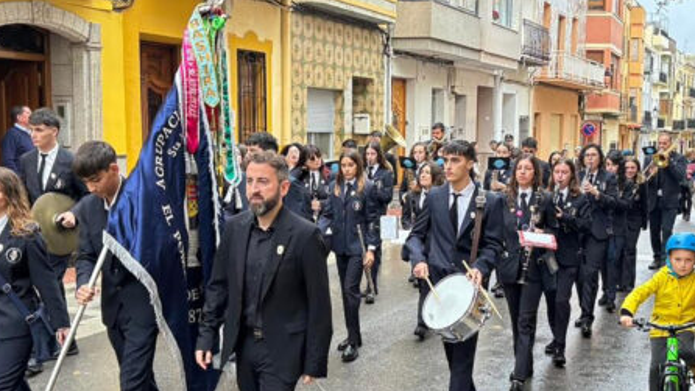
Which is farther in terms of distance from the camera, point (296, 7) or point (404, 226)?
point (296, 7)

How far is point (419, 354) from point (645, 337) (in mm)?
2510

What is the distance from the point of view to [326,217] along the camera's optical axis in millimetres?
8671

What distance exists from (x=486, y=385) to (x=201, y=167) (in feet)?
10.5

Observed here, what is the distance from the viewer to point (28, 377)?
731 centimetres

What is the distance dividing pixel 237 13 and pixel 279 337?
12916mm

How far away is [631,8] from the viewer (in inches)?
2260

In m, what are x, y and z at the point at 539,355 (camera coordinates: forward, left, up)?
(8.16, -1.79, -1.49)

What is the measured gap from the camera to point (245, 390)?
458cm

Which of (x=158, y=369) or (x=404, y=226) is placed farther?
(x=404, y=226)

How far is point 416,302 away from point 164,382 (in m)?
4.13

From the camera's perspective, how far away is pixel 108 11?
13.6m

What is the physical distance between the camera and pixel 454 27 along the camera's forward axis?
24.0 meters

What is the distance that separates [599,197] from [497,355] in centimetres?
240

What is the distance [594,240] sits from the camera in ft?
31.2

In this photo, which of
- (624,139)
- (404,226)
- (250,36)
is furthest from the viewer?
(624,139)

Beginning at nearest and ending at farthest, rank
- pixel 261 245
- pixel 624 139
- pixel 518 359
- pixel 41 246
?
1. pixel 261 245
2. pixel 41 246
3. pixel 518 359
4. pixel 624 139

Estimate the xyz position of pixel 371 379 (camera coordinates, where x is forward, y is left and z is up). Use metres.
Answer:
(7.36, -0.20, -1.53)

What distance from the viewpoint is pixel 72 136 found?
528 inches

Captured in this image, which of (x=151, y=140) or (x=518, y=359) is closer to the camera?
(x=151, y=140)

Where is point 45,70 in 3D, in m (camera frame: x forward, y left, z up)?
(13.41, 4.44, 1.83)

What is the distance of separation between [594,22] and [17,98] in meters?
37.5

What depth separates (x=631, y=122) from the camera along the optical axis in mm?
60697
